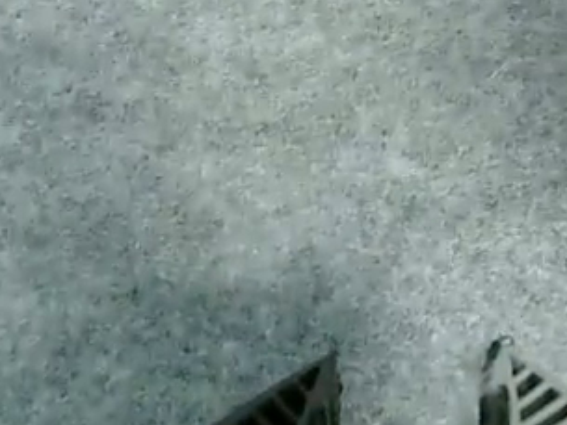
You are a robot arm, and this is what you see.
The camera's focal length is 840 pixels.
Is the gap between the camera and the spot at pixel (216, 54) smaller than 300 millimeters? Yes
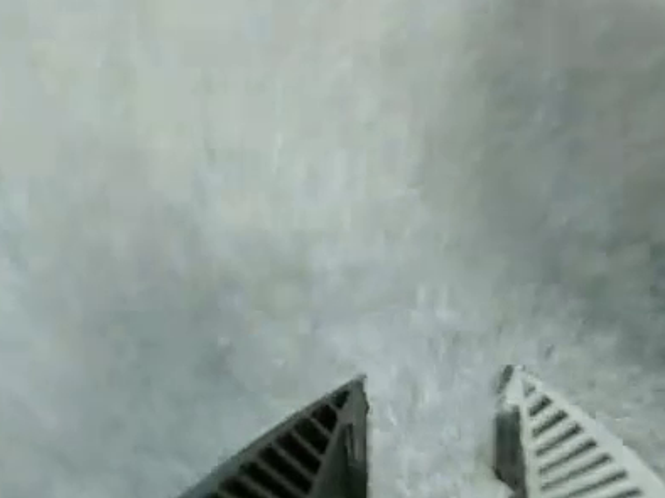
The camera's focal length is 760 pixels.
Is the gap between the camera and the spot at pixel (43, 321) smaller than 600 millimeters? Yes
